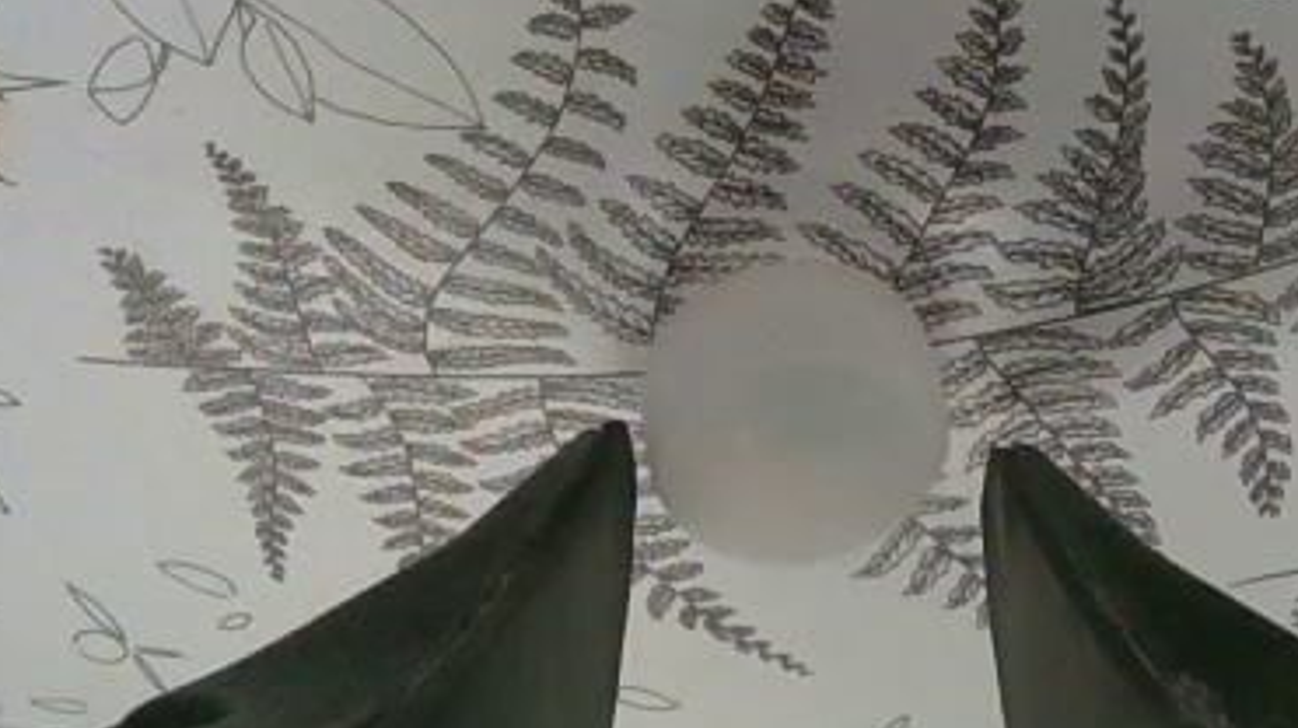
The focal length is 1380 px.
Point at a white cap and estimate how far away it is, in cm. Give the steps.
Location: (795, 400)
Endpoints: (765, 267), (824, 559)
Span in the image = √((824 - 765)² + (559 - 267)²) = 298 px
Actual span ≈ 3.5 cm
Distance from the camera = focal length · actual span / span in the image = 1380 · 3.5 / 298 = 16.2 cm
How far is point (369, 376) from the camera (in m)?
0.157
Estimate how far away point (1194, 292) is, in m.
0.148
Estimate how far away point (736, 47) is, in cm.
13.4
